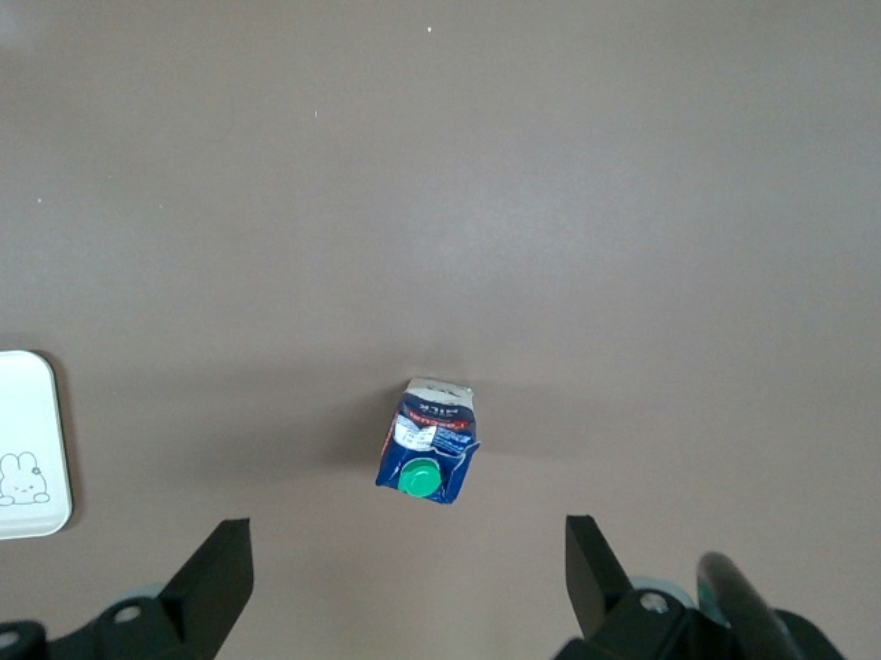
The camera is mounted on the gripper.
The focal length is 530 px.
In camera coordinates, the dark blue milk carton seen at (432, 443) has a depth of 42.4 cm.
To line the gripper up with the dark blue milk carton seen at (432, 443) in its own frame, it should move 0.4 cm to the right and 5.9 cm down.
